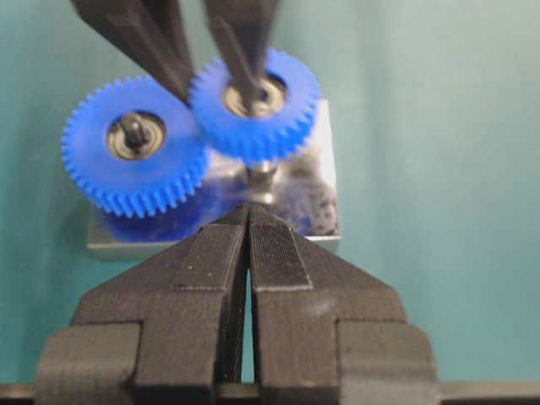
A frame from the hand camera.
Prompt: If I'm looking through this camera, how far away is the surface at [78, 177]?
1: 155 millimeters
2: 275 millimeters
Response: 2

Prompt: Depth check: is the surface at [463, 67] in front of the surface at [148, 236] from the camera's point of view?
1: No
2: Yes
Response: 1

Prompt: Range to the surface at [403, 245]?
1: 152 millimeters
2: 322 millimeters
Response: 2

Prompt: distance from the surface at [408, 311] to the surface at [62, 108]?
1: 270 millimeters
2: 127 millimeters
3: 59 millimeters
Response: 1

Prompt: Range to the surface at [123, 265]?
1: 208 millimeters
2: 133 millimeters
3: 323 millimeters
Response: 3

